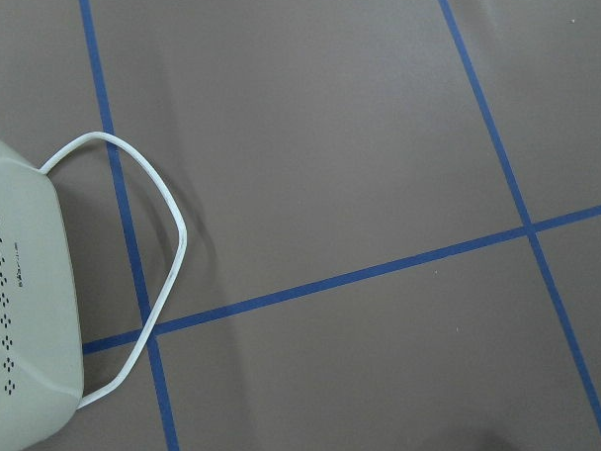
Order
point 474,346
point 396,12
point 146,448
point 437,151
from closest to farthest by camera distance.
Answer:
point 146,448 → point 474,346 → point 437,151 → point 396,12

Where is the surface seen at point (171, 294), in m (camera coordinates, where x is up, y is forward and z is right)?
(-0.067, 0.445, -0.125)

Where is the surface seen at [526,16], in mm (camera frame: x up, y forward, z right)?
(253, 554, 273)

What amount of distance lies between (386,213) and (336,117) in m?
0.119

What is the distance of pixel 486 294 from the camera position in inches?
18.59

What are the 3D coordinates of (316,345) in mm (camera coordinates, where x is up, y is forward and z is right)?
(-117, 445, 16)

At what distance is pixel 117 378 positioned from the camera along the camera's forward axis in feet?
1.352

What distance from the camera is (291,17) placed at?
525 mm

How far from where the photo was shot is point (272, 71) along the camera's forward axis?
0.508 metres

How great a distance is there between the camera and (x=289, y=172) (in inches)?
19.02

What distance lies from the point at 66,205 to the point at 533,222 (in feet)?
1.591

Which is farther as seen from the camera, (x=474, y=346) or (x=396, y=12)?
(x=396, y=12)

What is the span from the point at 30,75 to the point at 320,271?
364mm

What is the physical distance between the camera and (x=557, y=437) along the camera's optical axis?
0.445 metres

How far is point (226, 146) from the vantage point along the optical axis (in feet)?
1.586

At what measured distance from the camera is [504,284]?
18.76 inches

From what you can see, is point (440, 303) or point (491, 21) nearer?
point (440, 303)

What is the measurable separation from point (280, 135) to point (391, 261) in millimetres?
178

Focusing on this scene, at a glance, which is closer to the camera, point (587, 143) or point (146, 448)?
point (146, 448)

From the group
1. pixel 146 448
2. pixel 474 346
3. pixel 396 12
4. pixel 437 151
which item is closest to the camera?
pixel 146 448

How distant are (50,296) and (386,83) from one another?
1.297 feet

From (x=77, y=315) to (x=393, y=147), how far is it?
353 millimetres

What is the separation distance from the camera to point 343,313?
45.5cm
